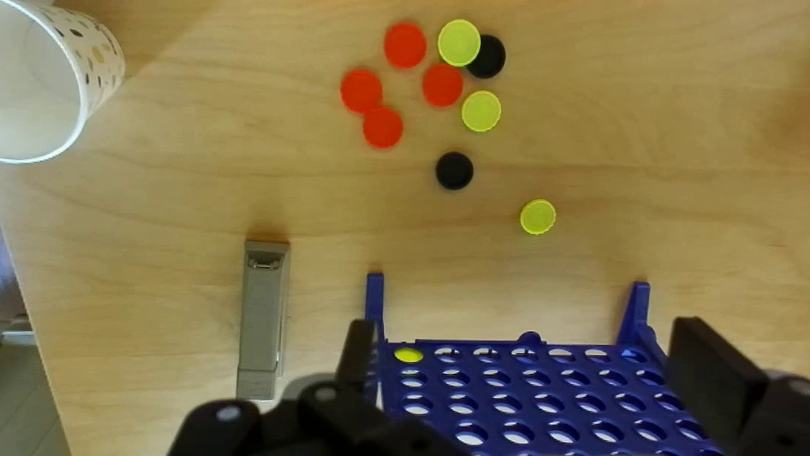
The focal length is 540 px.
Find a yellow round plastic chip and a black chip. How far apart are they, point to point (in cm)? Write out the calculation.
Yellow round plastic chip: at (481, 108), depth ~ 44.0 cm
Black chip: at (484, 68), depth ~ 42.4 cm
Difference in the image plane ~ 2.7 cm
Depth difference = 44.0 - 42.4 = 1.6 cm
Total distance = sqrt(difference in the image plane**2 + depth difference**2) = sqrt(2.7**2 + 1.6**2) = 3.1 cm
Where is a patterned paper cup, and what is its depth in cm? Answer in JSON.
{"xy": [36, 65], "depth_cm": 39.0}
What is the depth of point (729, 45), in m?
0.443
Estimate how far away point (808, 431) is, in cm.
9.4
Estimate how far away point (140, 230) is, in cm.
45.6
